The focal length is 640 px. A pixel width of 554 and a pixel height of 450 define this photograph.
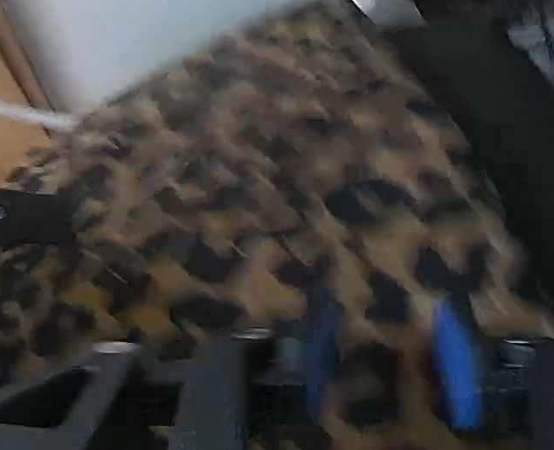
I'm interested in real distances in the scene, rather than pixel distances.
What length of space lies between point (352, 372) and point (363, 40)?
6.41 inches

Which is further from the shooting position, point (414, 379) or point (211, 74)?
point (211, 74)

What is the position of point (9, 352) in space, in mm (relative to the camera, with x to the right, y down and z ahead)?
(-87, 42, 194)

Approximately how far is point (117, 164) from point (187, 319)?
3.79 inches

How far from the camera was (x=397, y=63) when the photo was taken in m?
0.27

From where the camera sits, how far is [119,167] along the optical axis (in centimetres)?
26.3

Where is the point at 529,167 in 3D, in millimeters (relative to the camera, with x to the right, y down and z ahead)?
(111, -25, 272)

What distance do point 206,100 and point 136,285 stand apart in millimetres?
104

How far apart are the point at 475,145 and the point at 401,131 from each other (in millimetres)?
70

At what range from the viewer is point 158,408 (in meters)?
0.09

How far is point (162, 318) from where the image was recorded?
0.20 meters

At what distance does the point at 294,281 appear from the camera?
0.652 ft

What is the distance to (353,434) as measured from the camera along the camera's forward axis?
0.17 meters

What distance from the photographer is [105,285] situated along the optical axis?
0.21m

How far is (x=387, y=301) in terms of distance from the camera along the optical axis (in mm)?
189

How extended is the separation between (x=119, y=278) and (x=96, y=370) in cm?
12.7

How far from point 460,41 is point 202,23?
0.14 m

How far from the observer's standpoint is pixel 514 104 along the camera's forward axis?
300mm

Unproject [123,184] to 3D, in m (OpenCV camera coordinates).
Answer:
(-0.061, -0.015, 0.251)
